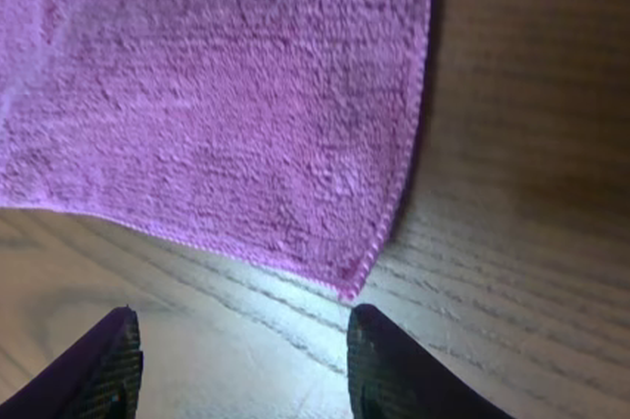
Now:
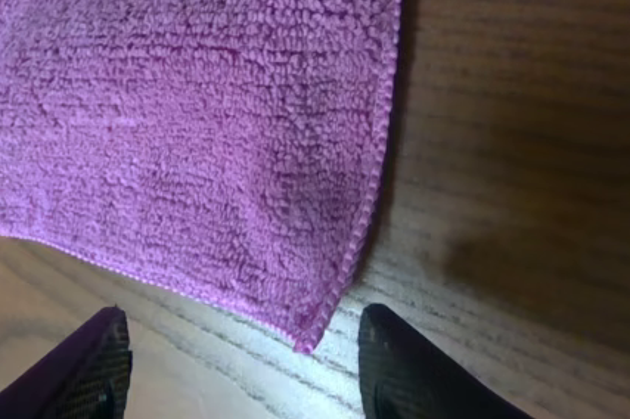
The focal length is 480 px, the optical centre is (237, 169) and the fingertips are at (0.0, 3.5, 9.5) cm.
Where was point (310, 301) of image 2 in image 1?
[351, 256]
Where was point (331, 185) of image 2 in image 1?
[368, 155]
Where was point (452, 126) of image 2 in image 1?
[474, 103]
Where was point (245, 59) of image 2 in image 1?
[296, 47]
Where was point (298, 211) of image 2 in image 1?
[339, 179]
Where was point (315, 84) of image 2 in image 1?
[355, 68]
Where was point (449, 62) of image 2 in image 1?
[473, 47]
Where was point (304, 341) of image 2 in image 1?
[348, 289]
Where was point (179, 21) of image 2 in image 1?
[235, 14]
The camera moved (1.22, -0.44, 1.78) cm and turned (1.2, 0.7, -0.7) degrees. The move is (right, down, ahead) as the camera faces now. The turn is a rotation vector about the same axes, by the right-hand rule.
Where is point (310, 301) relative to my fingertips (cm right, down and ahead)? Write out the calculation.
Same point in image 1: (351, 256)
Lens distortion: small
With the camera's turn undone = (351, 256) rotated by (-1.2, -0.7, 0.7) degrees = (344, 268)
Shift in x = 344 - 310 = 34 px
Pixels from centre = 344 - 237 = 107 px
Depth = (focal length · move right - pixels from centre · move ahead) / shift = (480 · 1.22 - 107 · 1.78) / 34 = (585.6 - 190.46) / 34 = 395.14 / 34 = 11.6 cm
Right of the camera = (x - centre x) · depth / focal length = (310 - 237) · 11.6 / 480 = 1.8 cm
Down from the camera = (y - centre y) · depth / focal length = (301 - 169) · 11.6 / 480 = 3.2 cm
From the fingertips = (right, down, depth) - fingertips = (1.8, 3.2, 11.6) - (0.0, 3.5, 9.5) = (1.8, -0.3, 2.1) cm
Between the fingers? no
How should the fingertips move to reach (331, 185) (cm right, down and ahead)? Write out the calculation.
Same point in image 1: (368, 155)
Lens distortion: small
With the camera's turn undone = (368, 155) rotated by (-1.2, -0.7, 0.7) degrees = (362, 167)
Shift in x = 362 - 331 = 31 px
Pixels from centre = 362 - 237 = 125 px
Depth = (focal length · move right - pixels from centre · move ahead) / shift = (480 · 1.22 - 125 · 1.78) / 31 = (585.6 - 222.5) / 31 = 363.1 / 31 = 11.7 cm
Right of the camera = (x - centre x) · depth / focal length = (331 - 237) · 11.7 / 480 = 2.3 cm
Down from the camera = (y - centre y) · depth / focal length = (185 - 169) · 11.7 / 480 = 0.4 cm
From the fingertips = (right, down, depth) - fingertips = (2.3, 0.4, 11.7) - (0.0, 3.5, 9.5) = (2.3, -3.1, 2.2) cm
Between the fingers? no
